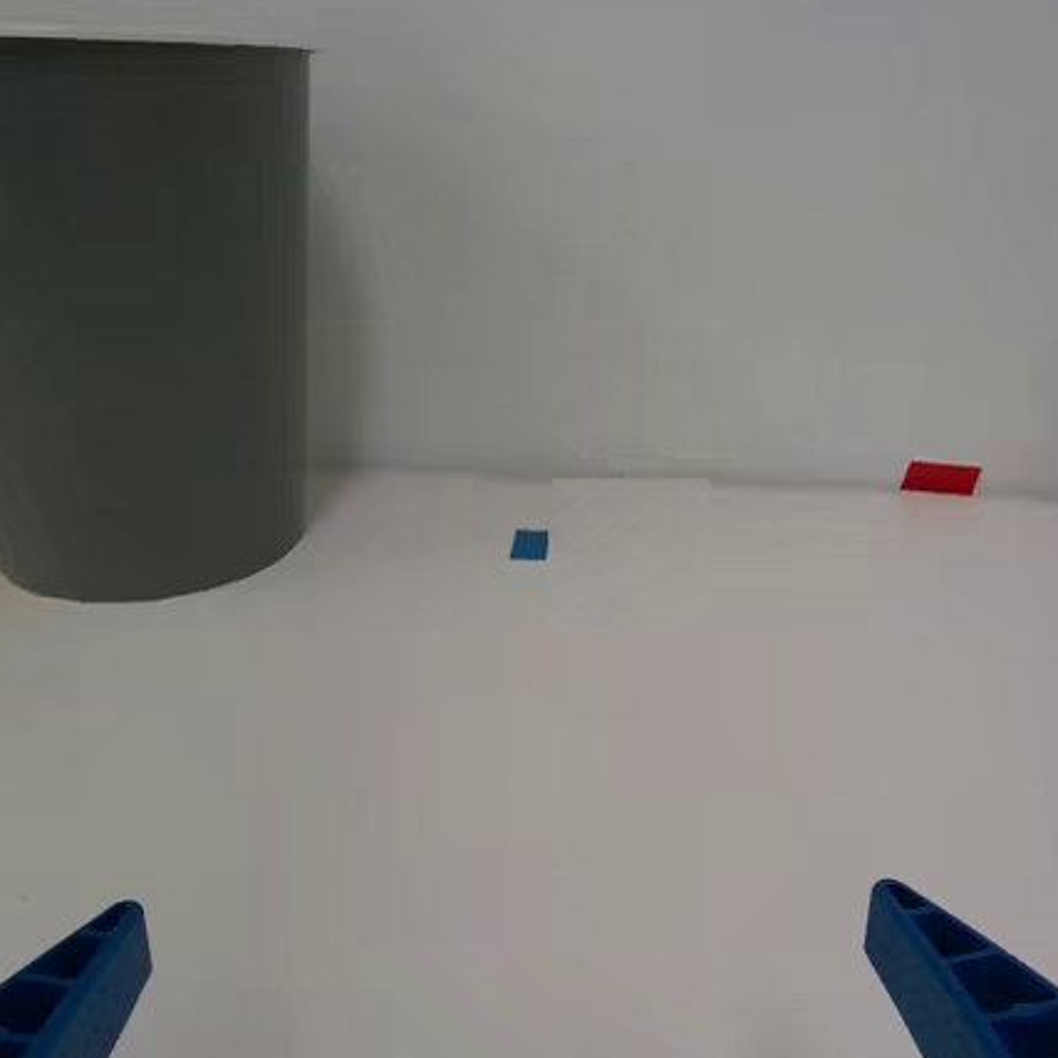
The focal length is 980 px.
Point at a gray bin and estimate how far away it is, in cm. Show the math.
Position in the image: (132, 315)
Edge pixels: (113, 43), (113, 600)
Size in the image = 600 - 43 = 557 px
True size: about 22.5 cm
Distance from the camera = focal length * true size / size in the image = 980 * 22.5 / 557 = 39.6 cm
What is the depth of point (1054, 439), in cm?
56.5
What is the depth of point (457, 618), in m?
0.44
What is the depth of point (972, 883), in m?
0.30
